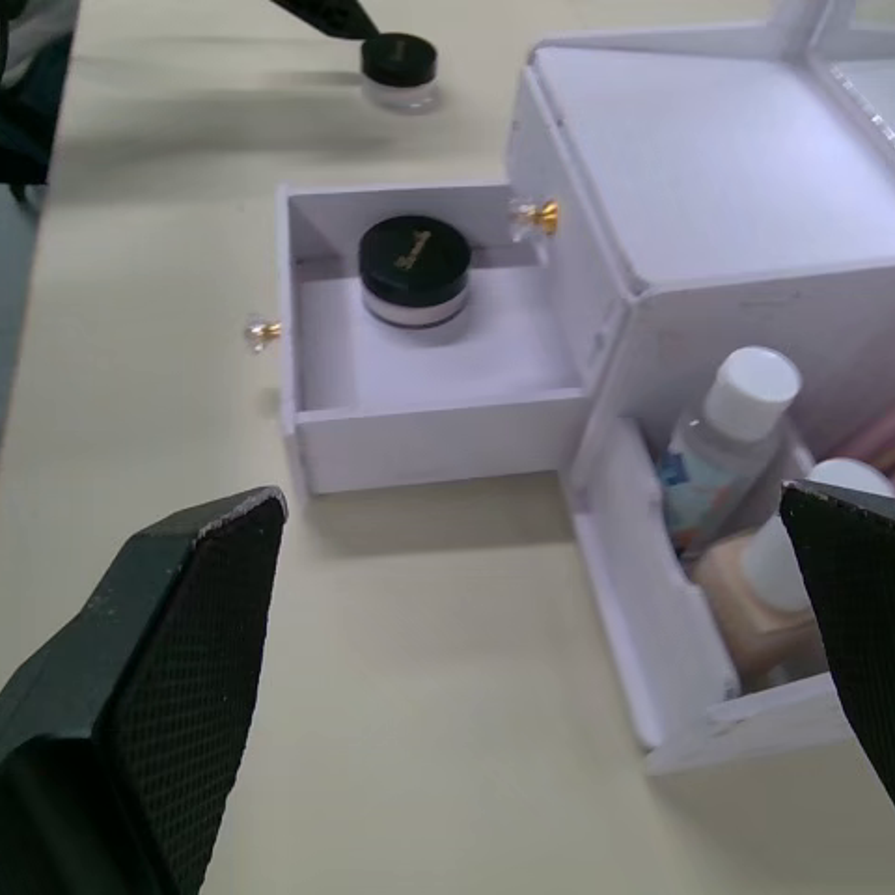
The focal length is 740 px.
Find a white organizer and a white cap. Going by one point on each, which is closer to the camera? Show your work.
White organizer: pixel (731, 176), depth ≈ 27.1 cm
White cap: pixel (756, 386), depth ≈ 21.4 cm
Depths: 21.4 < 27.1
Answer: white cap
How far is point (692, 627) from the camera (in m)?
0.225
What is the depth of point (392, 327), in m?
0.355
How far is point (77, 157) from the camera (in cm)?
43.0
